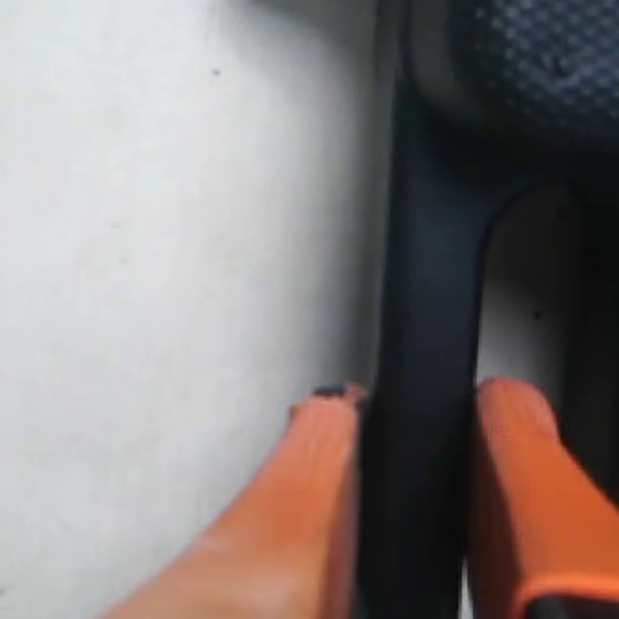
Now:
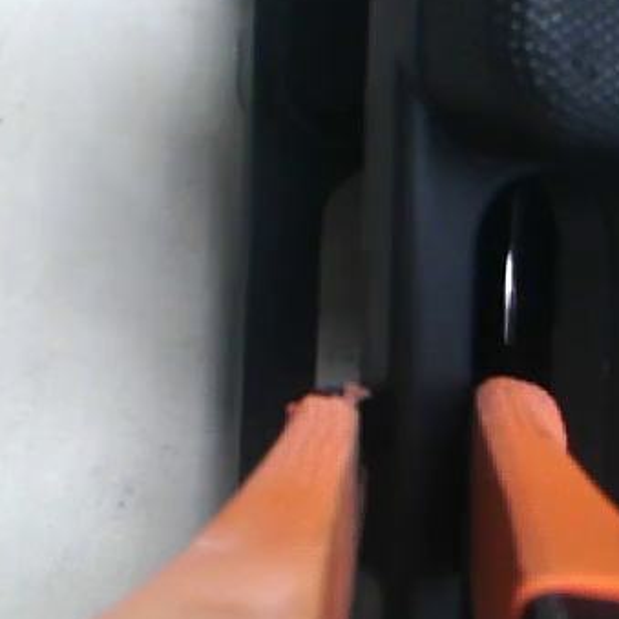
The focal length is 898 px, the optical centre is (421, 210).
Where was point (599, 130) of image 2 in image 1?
moved
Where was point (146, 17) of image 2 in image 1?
out of view
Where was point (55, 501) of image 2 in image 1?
hidden
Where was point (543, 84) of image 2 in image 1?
moved
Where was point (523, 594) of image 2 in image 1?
on the gripper
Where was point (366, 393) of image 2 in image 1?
on the gripper
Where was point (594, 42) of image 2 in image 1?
moved
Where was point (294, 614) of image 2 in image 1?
on the gripper
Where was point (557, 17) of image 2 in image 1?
moved
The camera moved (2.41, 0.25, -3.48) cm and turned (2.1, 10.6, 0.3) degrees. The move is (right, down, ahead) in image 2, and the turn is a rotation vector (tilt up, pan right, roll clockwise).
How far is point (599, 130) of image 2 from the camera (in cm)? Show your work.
Match in image 1: it moved, so can't triangulate
Depth ≈ 10.1 cm
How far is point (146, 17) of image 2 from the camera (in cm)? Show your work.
Match in image 1: out of view, so can't triangulate
Depth ≈ 17.9 cm
